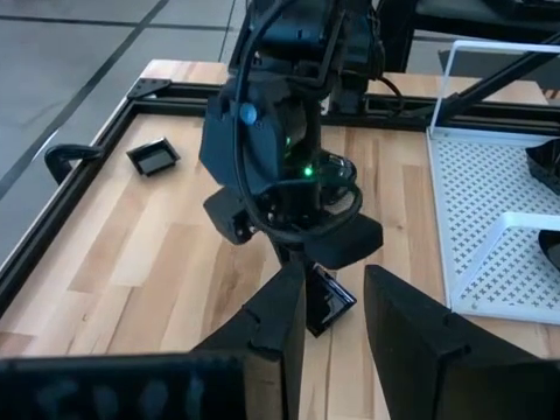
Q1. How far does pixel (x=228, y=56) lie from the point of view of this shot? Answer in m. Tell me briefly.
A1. From the lens, pixel (x=228, y=56) is about 2.556 metres away.

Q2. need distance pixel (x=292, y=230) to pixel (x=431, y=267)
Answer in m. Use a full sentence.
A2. The real-world distance between pixel (x=292, y=230) and pixel (x=431, y=267) is approximately 0.225 metres.

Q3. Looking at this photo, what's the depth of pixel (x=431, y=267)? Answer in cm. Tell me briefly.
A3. From the lens, pixel (x=431, y=267) is about 43.9 centimetres away.

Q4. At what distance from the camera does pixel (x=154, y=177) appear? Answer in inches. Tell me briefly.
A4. The distance from the camera to pixel (x=154, y=177) is 22.1 inches.

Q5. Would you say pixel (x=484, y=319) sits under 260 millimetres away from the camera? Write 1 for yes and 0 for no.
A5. 0

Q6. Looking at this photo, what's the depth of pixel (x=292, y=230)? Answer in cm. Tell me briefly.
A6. In camera coordinates, pixel (x=292, y=230) has a depth of 30.1 centimetres.

